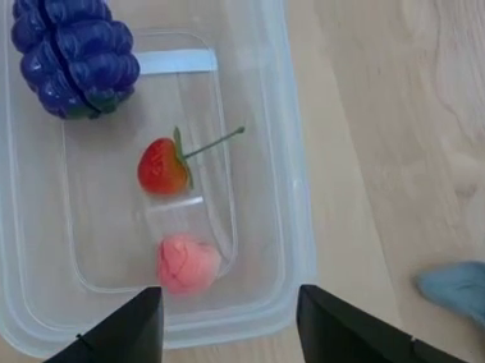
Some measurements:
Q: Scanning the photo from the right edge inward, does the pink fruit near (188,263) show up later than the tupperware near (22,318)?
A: no
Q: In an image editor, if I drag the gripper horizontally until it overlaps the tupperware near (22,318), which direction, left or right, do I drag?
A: left
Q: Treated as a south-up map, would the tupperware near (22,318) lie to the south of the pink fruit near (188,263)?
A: no
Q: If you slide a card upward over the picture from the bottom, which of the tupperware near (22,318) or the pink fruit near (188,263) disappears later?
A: the pink fruit
